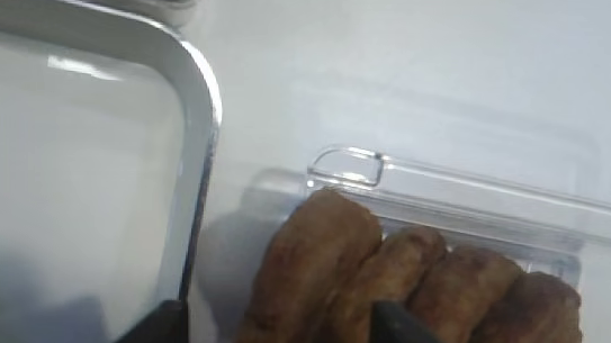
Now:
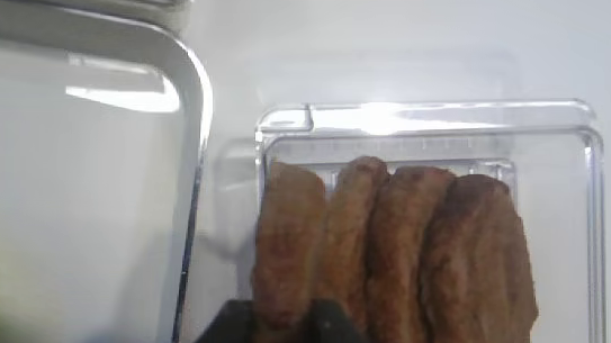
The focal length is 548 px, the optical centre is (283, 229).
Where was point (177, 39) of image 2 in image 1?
[181, 41]
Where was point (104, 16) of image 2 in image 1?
[89, 6]
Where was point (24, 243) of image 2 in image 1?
out of view
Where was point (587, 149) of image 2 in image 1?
out of view
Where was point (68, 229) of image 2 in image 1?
[36, 262]
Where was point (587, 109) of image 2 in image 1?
out of view
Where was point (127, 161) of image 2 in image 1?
[113, 182]
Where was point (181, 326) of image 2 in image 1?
out of view
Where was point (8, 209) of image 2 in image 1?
out of view
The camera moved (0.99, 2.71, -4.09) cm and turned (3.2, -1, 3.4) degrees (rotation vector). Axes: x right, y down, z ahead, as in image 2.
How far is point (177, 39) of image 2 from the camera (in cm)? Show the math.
Same point in image 1: (181, 41)
Lens distortion: small
Without the rotation = (181, 41) rotated by (-3.2, 1, -3.4) degrees = (183, 81)
Shift in y = 81 - 39 = 42 px
Pixels from centre = 81 - 229 = -148 px
Depth = (focal length * move down - pixels from centre * move ahead) / shift = (548 * 2.71 - (-148) * (-4.09)) / 42 = (1485.08 - 605.32) / 42 = 879.76 / 42 = 20.9 cm
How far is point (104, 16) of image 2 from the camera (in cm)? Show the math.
Same point in image 1: (89, 6)
Lens distortion: small
Without the rotation = (89, 6) rotated by (-3.2, 1, -3.4) degrees = (92, 53)
Shift in y = 53 - 16 = 37 px
Pixels from centre = 53 - 229 = -176 px
Depth = (focal length * move down - pixels from centre * move ahead) / shift = (548 * 2.71 - (-176) * (-4.09)) / 37 = (1485.08 - 719.84) / 37 = 765.24 / 37 = 20.7 cm
